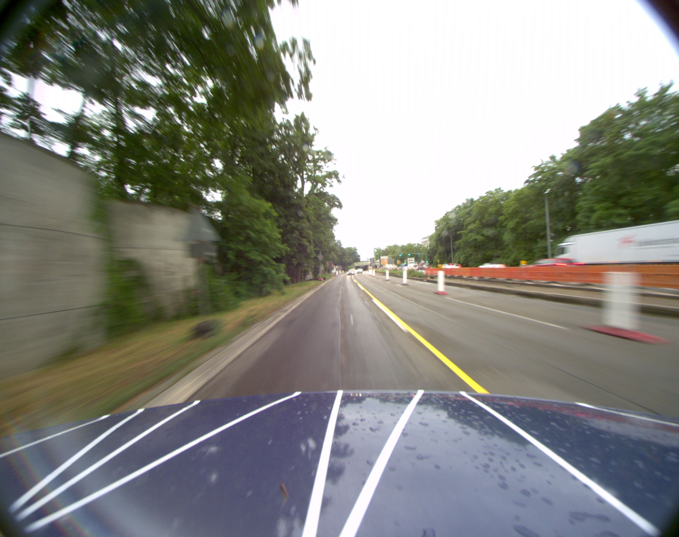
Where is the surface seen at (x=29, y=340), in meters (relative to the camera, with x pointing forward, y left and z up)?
(4.02, 5.26, -1.16)

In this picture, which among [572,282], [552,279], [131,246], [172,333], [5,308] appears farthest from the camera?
[552,279]

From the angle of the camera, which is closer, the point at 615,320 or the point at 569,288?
the point at 615,320

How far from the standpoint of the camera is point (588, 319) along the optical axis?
6.54 metres

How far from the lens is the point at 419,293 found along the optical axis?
46.4ft

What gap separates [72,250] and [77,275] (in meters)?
0.52

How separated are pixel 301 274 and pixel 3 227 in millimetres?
26696

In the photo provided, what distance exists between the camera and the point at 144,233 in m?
7.61

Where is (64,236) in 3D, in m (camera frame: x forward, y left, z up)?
(4.66, 5.41, 0.68)

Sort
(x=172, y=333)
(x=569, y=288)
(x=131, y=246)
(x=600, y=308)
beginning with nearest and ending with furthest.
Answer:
(x=172, y=333), (x=131, y=246), (x=600, y=308), (x=569, y=288)

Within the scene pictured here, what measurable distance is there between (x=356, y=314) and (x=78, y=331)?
22.8 feet

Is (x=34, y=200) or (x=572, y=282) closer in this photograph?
(x=34, y=200)

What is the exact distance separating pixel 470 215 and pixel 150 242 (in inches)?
2427

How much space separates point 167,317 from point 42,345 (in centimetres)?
384

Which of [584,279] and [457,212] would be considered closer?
[584,279]

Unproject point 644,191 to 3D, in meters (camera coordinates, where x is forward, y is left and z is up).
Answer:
(20.75, -26.46, 6.94)

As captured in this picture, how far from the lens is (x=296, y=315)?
8.94 meters

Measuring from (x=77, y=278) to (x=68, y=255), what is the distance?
0.48 metres

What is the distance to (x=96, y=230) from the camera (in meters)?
5.50

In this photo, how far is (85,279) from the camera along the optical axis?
5.05 meters

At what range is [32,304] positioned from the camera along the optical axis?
13.4 feet

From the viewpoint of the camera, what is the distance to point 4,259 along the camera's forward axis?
3.82 meters

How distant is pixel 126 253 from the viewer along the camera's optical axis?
7.22 m
